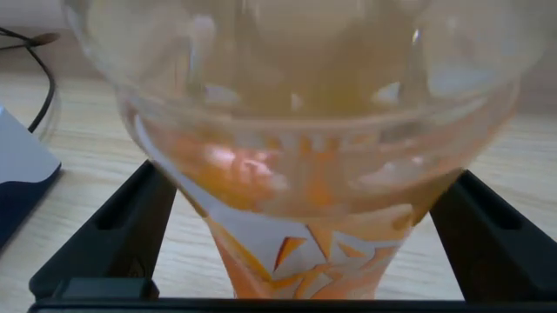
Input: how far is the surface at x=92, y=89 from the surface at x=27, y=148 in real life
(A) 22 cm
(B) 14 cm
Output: (B) 14 cm
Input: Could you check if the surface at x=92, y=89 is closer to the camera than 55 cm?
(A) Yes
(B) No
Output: (A) Yes
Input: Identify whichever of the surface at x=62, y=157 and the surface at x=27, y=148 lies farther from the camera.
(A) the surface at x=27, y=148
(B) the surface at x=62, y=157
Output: (B) the surface at x=62, y=157
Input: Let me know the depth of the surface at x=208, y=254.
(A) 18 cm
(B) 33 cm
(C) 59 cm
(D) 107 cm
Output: (A) 18 cm
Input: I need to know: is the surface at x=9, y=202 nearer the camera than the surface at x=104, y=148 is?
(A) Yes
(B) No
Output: (A) Yes
